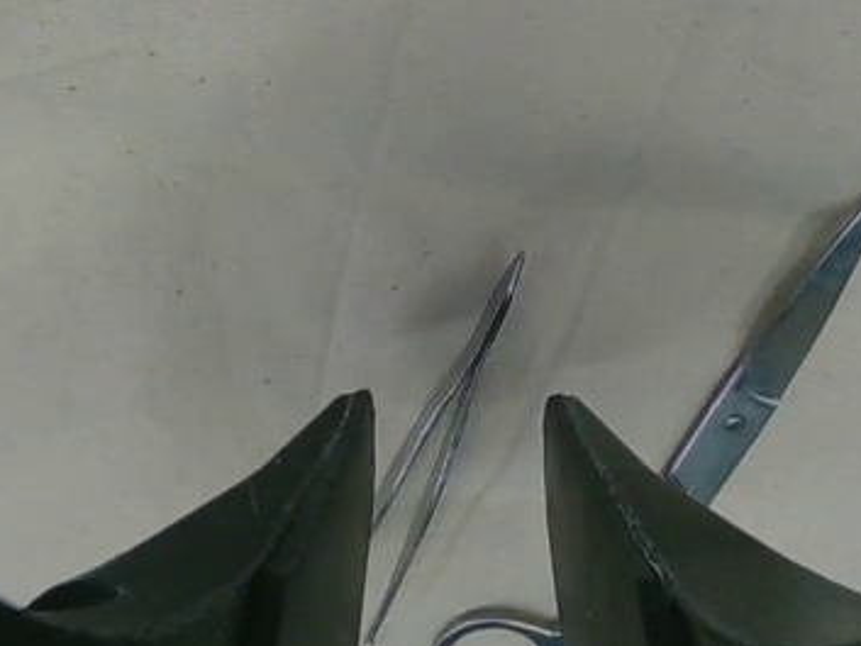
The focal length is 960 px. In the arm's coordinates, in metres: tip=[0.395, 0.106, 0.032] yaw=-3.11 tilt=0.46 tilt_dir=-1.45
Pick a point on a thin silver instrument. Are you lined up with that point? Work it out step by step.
Thin silver instrument: pixel (454, 393)
Spot straight below the gripper: (462, 369)
Gap right in the picture ≈ -0.001 m
Gap up in the picture ≈ -0.005 m
Picture right, in the arm's axes = (cos(yaw), sin(yaw)) = (cos(-3.11), sin(-3.11)) = (-1.000, -0.032)
Picture up, in the arm's axes = (-sin(yaw), cos(yaw)) = (0.032, -1.000)
Move = gap right × picture right + gap up × picture up = -0.001 × (-1.000, -0.032) + (-0.005) × (0.032, -1.000) = (0.001, 0.005) m
Target = tip + move = (0.395, 0.106) + (0.001, 0.005) = (0.396, 0.111) m
Length of the move = √(0.001² + 0.005²) = 0.005 m
Lined up (within 0.02 m)? 0.005 < 0.02, so yes
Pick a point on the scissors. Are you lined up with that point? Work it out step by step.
Scissors: pixel (735, 413)
Spot straight below the gripper: (462, 369)
Gap right in the picture ≈ 0.048 m
Gap up in the picture ≈ -0.009 m
Picture right, in the arm's axes = (cos(yaw), sin(yaw)) = (cos(-3.11), sin(-3.11)) = (-1.000, -0.032)
Picture up, in the arm's axes = (-sin(yaw), cos(yaw)) = (0.032, -1.000)
Move = gap right × picture right + gap up × picture up = 0.048 × (-1.000, -0.032) + (-0.009) × (0.032, -1.000) = (-0.048, 0.007) m
Target = tip + move = (0.395, 0.106) + (-0.048, 0.007) = (0.347, 0.113) m
Length of the move = √((-0.048)² + 0.007²) = 0.049 m
Lined up (within 0.02 m)? 0.049 ≥ 0.02, so no
